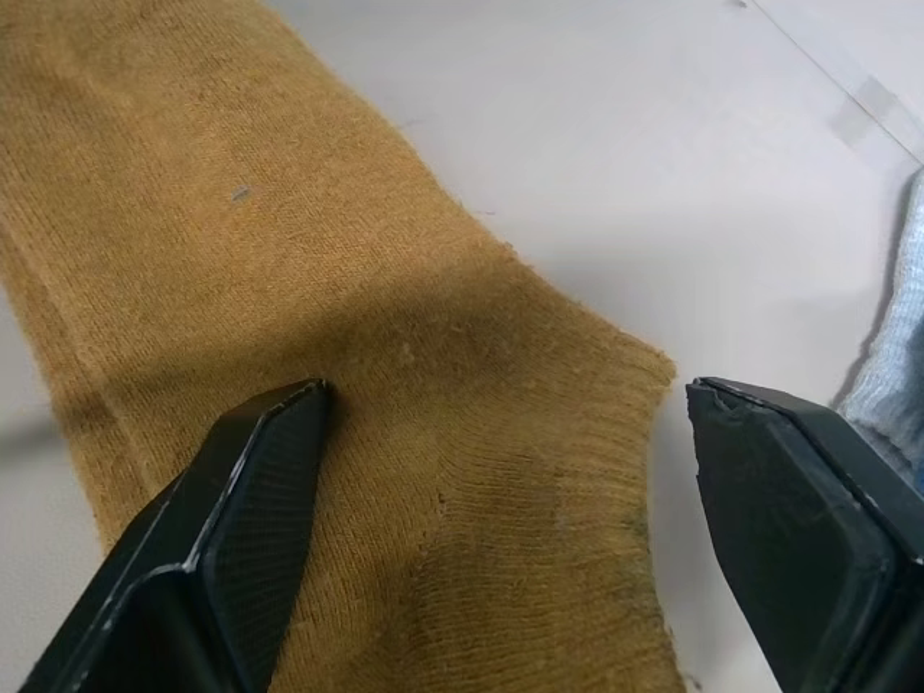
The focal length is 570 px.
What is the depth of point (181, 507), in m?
0.063
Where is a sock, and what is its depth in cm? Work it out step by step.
Location: (223, 237)
Endpoints: (34, 347), (643, 344)
Apparent size = sqrt((643 - 34)^2 + (347 - 344)^2) = 609 px
Actual size ≈ 10.7 cm
Depth = focal length * actual size / apparent size = 570 * 10.7 / 609 = 10.0 cm
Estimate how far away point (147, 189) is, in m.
0.102
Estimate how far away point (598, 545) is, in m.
0.089
